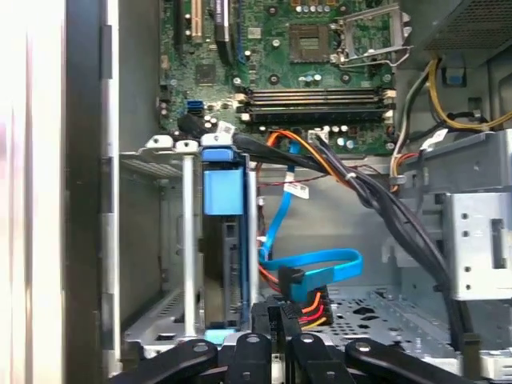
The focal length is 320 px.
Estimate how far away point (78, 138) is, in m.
0.172
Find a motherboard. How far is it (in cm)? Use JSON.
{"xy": [251, 64], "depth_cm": 33.3}
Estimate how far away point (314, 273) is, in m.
0.183
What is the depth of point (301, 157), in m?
0.278
